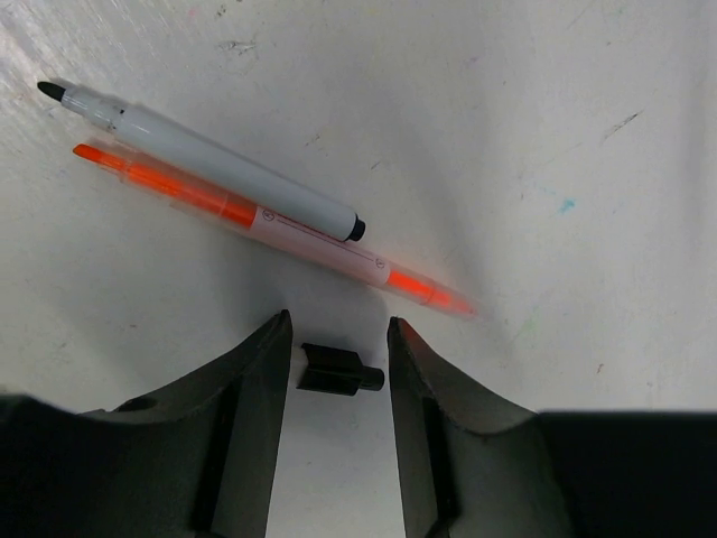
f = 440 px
### From the tips of the fingers, how far forward along the approach axis is the white pen at pixel <136, 126>? Answer in a sentence.
In the gripper's forward direction, the gap from the tips to the white pen at pixel <136, 126> measures 1.6 cm.

### Say whether the orange pen at pixel <258, 223> is left of the gripper. True or false?
true

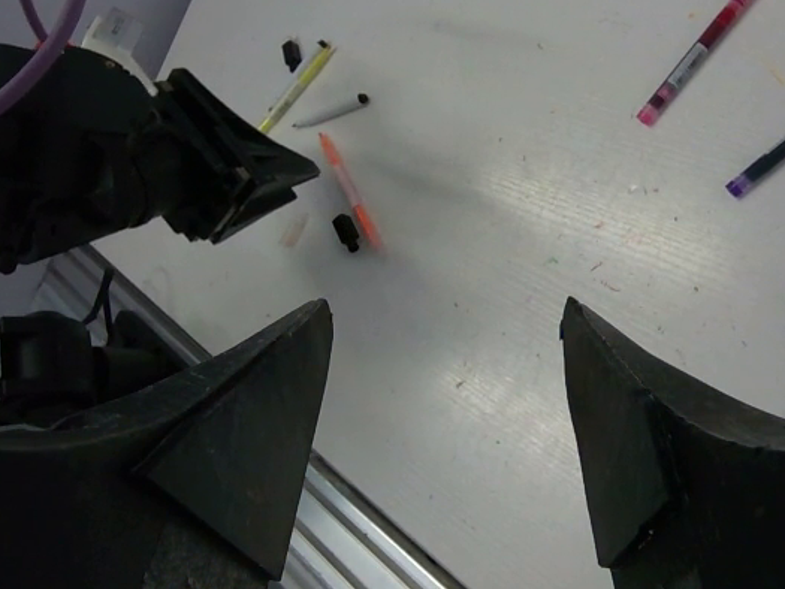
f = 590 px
### From the tips of the fingers, how far forward along the approach axis is the orange pen at pixel <331, 154>? Answer in a sentence.
In the gripper's forward direction, the gap from the tips to the orange pen at pixel <331, 154> measures 31.4 cm.

### Say whether the orange pen at pixel <331, 154> is left of the gripper. True or false?
true

